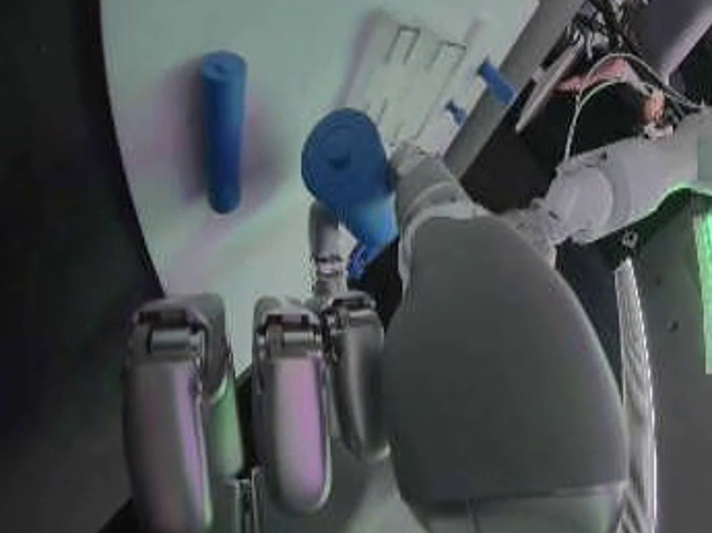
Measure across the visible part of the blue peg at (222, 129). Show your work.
Actual size ≈ 4.9 cm
Opposite edges: (222, 52), (222, 213)
Apparent size = 213 - 52 = 161 px
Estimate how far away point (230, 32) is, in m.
0.067
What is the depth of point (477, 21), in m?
0.185
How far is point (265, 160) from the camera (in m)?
0.122
